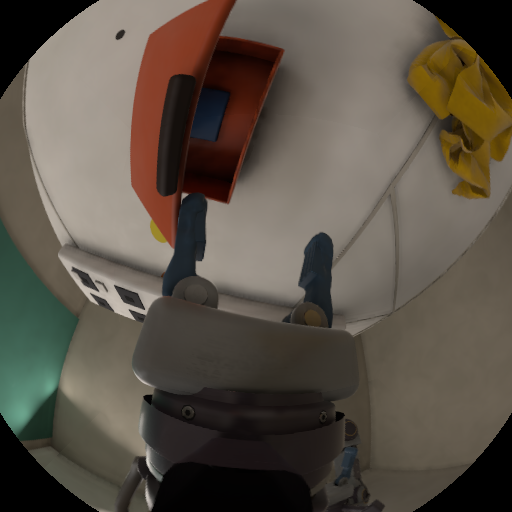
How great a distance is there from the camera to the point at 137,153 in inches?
4.38

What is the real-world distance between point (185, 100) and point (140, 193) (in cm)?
11.6

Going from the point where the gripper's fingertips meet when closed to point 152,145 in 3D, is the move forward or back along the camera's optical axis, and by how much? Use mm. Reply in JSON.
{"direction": "back", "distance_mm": 34}

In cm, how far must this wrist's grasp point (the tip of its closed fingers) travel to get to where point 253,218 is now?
13.5

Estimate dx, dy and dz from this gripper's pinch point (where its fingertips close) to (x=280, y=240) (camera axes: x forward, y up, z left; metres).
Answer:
(0.158, 0.002, -0.035)

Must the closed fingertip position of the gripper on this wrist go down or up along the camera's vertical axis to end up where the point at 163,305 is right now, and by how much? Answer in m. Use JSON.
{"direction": "down", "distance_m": 0.035}

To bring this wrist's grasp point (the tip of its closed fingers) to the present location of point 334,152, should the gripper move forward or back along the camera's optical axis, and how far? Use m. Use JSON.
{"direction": "forward", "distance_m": 0.052}

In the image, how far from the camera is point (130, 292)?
0.338 meters

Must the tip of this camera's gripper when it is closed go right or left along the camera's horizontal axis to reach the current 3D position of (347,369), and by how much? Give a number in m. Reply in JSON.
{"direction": "right", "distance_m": 0.027}

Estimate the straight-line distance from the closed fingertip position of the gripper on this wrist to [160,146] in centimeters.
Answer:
7.9

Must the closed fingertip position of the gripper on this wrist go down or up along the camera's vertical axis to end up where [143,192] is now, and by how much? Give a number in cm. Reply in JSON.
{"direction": "up", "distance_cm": 3.2}

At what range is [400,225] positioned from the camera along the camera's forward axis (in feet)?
0.771

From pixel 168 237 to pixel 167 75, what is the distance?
10.7cm

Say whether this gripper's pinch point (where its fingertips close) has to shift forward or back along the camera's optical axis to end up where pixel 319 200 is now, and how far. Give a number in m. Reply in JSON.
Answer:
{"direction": "forward", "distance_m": 0.102}

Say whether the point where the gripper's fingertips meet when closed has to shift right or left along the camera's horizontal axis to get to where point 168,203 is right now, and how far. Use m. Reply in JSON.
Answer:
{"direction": "left", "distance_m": 0.056}

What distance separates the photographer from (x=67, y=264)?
11.66 inches

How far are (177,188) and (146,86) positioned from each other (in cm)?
9.0

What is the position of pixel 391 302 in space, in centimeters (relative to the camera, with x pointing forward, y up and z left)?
(42.5, -14.0, -40.7)

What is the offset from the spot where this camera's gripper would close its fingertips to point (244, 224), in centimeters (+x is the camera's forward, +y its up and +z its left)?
(13.9, 2.4, 2.0)

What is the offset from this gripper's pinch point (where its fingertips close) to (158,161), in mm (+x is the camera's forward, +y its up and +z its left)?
(-54, 22, 48)
